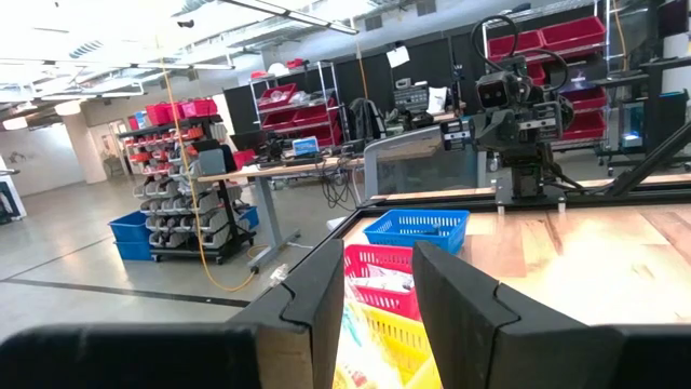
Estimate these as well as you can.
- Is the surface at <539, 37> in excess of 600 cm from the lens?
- No.
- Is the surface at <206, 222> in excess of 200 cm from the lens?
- Yes.
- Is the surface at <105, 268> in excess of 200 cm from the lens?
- Yes.
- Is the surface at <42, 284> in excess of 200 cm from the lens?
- Yes.
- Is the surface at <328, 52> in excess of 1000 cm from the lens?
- No.
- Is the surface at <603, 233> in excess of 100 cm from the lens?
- No.
